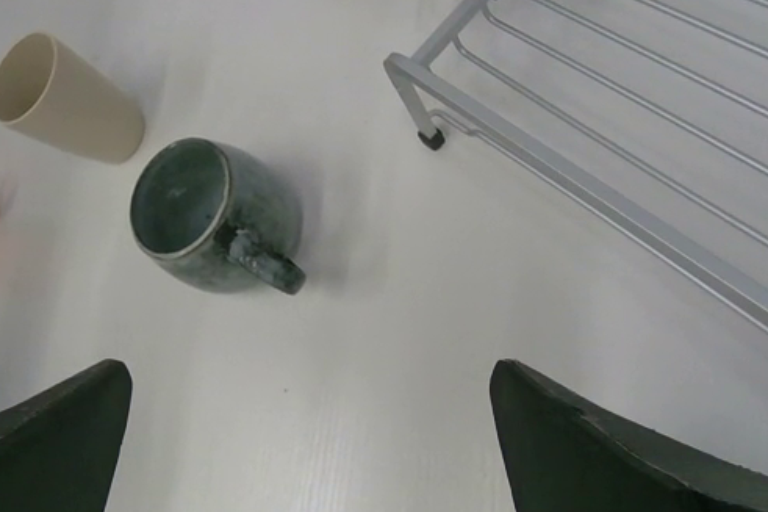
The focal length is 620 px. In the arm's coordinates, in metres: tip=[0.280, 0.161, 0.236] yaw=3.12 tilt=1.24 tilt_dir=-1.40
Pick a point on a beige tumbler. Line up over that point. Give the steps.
Beige tumbler: pixel (50, 96)
Where the gripper would land: (508, 439)
Gap right in the picture ≈ -0.284 m
Gap up in the picture ≈ 0.247 m
Picture right, in the arm's axes = (cos(yaw), sin(yaw)) = (cos(3.12), sin(3.12)) = (-1.000, 0.022)
Picture up, in the arm's axes = (-sin(yaw), cos(yaw)) = (-0.022, -1.000)
Move = gap right × picture right + gap up × picture up = -0.284 × (-1.000, 0.022) + 0.247 × (-0.022, -1.000) = (0.279, -0.253) m
New position = tip + move = (0.280, 0.161) + (0.279, -0.253) = (0.559, -0.092) m
Distance to move = √(0.279² + (-0.253)²) = 0.377 m
Already lined up (within 0.02 m)? 0.377 ≥ 0.02, so no
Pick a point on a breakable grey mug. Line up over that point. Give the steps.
Breakable grey mug: pixel (218, 221)
Where the gripper would land: (508, 439)
Gap right in the picture ≈ -0.137 m
Gap up in the picture ≈ 0.122 m
Picture right, in the arm's axes = (cos(yaw), sin(yaw)) = (cos(3.12), sin(3.12)) = (-1.000, 0.022)
Picture up, in the arm's axes = (-sin(yaw), cos(yaw)) = (-0.022, -1.000)
Move = gap right × picture right + gap up × picture up = -0.137 × (-1.000, 0.022) + 0.122 × (-0.022, -1.000) = (0.134, -0.125) m
New position = tip + move = (0.280, 0.161) + (0.134, -0.125) = (0.414, 0.036) m
Distance to move = √(0.134² + (-0.125)²) = 0.183 m
Already lined up (within 0.02 m)? 0.183 ≥ 0.02, so no
